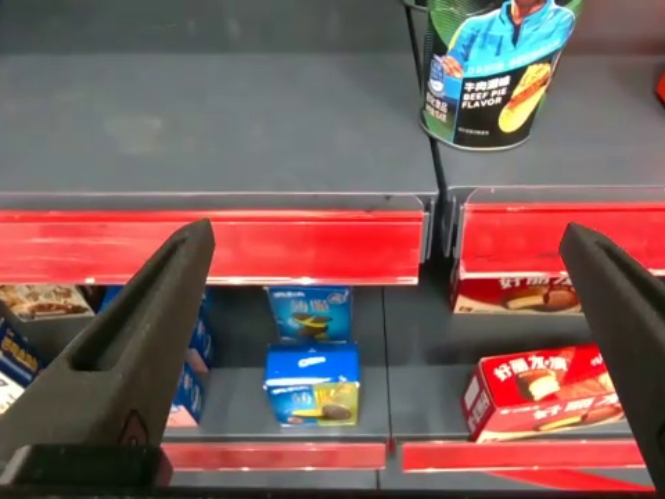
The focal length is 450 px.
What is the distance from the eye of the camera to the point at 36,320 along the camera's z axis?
682mm

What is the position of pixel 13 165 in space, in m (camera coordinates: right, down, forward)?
(-0.174, -0.046, 0.256)

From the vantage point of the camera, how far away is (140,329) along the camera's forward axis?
85mm

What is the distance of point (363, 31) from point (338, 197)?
0.173 meters

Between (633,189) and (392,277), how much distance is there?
130mm

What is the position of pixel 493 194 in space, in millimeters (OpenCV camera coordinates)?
(80, -27, 220)

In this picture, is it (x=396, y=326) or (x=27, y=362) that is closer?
(x=27, y=362)

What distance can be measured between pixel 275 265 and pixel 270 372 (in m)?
0.267

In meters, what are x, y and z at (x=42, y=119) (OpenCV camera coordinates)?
(-0.175, -0.079, 0.283)

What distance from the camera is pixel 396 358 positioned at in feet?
2.024

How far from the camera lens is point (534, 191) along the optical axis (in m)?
0.222

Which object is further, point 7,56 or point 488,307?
point 488,307

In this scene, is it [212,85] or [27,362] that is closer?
[212,85]

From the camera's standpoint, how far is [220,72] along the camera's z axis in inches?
12.10

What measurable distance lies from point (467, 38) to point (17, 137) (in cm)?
25.6

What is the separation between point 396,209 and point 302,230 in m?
0.048

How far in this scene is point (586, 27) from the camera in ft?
1.052

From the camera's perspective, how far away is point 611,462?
1.814 feet

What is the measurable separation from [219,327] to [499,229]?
0.514 m

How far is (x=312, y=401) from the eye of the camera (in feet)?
1.657

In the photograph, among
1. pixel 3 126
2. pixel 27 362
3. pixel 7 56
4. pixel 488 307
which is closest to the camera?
pixel 3 126

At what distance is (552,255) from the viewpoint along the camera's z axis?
229 millimetres

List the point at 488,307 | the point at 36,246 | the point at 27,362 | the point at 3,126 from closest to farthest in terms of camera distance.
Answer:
the point at 36,246, the point at 3,126, the point at 27,362, the point at 488,307
